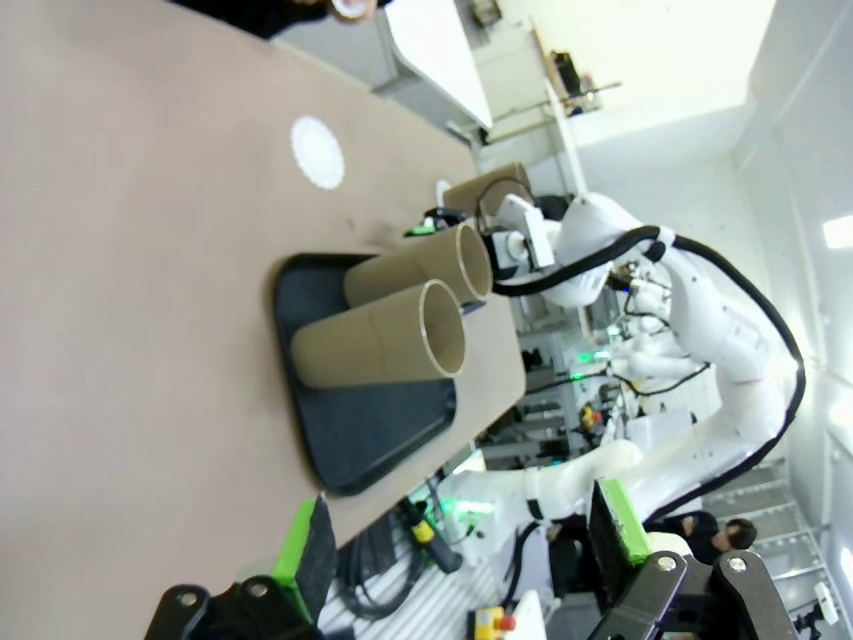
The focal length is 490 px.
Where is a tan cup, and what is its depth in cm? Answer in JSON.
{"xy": [404, 336], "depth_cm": 39.1}
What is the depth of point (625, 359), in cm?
224.5
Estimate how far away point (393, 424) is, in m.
0.605
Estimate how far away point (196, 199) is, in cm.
39.6
